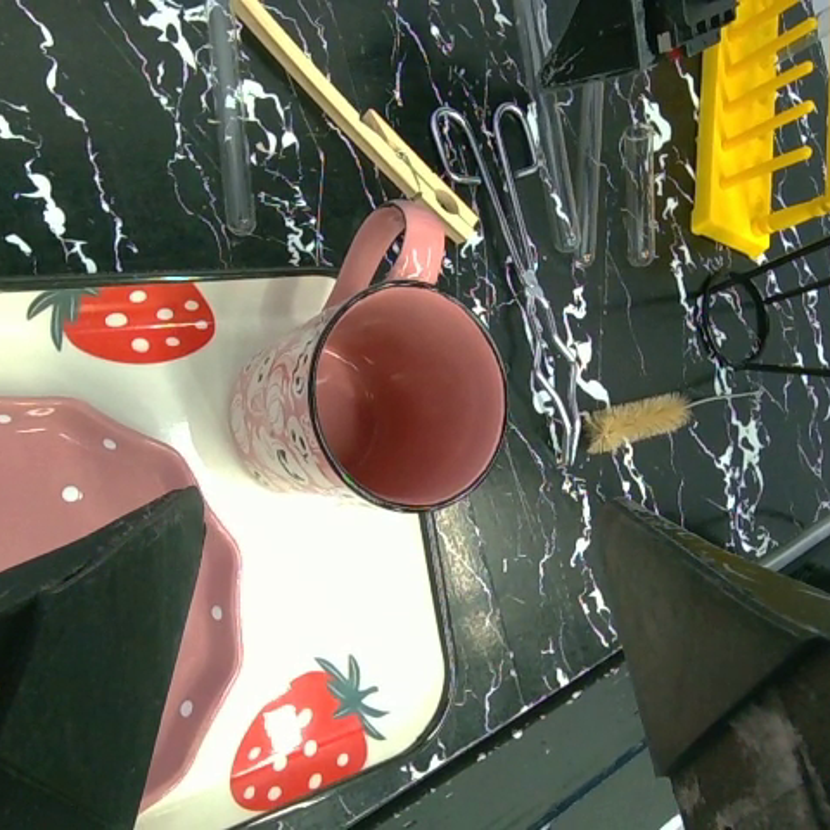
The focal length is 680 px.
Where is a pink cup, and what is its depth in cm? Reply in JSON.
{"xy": [377, 405], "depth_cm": 35.3}
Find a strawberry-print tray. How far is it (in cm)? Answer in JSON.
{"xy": [343, 638], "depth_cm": 35.6}
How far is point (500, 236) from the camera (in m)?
0.43
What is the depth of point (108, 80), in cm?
32.2
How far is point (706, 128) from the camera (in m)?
0.52
